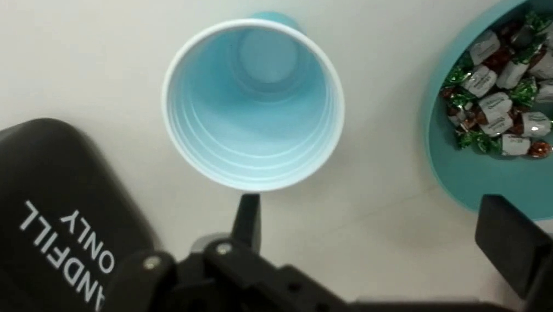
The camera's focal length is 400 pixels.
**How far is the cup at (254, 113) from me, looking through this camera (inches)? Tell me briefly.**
12.2 inches from the camera.

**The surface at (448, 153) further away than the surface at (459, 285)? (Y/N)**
N.

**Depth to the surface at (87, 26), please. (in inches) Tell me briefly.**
Roughly 12.4 inches.

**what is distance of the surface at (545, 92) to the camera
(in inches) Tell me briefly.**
Roughly 12.1 inches.

